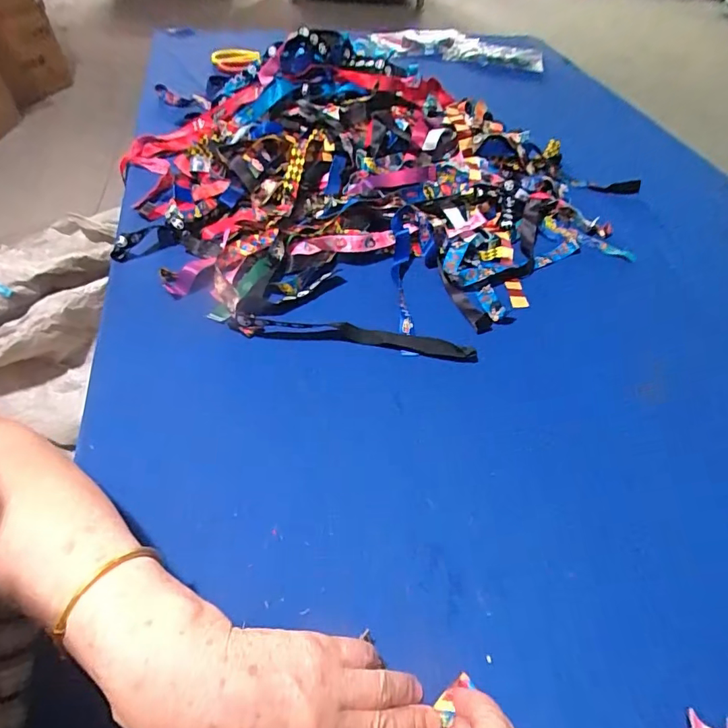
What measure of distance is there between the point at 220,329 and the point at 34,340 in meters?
0.800

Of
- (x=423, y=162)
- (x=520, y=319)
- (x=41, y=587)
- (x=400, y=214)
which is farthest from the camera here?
(x=423, y=162)

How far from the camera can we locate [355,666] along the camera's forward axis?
0.264m

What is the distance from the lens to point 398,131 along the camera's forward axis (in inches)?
26.41

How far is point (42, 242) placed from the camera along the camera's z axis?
4.599 feet

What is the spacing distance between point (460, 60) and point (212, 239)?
0.906 m

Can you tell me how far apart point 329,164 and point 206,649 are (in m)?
0.607

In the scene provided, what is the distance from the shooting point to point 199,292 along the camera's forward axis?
0.525m

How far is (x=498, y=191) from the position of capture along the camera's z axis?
66.3cm

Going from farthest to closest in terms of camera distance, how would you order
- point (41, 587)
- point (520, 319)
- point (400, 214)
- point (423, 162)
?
point (423, 162) → point (400, 214) → point (520, 319) → point (41, 587)

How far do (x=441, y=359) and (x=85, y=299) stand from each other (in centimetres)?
93.7

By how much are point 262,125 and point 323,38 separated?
213mm

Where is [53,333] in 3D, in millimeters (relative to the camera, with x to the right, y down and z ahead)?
(-708, -70, 1058)

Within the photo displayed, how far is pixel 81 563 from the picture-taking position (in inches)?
10.28

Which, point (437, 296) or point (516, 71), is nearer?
point (437, 296)

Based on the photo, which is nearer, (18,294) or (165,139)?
(165,139)

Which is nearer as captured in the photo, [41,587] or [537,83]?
[41,587]

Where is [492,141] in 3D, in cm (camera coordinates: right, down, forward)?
(19.2, -33.4, 69.5)

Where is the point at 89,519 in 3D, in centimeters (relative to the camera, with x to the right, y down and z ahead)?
(-16.9, 9.6, 28.6)

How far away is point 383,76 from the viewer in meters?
0.721

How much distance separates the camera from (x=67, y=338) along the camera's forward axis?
43.69 inches

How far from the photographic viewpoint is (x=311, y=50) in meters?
0.747

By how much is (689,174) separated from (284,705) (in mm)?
893
